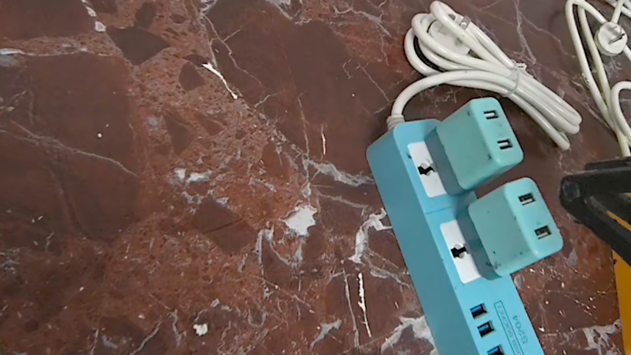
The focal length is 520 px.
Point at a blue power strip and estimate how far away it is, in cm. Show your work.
Location: (491, 351)
Edges: (412, 280), (555, 227)
Size in the image = sqrt((555 - 412)**2 + (280 - 227)**2) = 153 px
Physical size ~ 8.7 cm
Depth = focal length * physical size / size in the image = 520 * 8.7 / 153 = 29.6 cm
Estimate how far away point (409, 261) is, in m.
0.320
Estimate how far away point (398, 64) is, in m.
0.406
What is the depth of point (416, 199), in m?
0.314
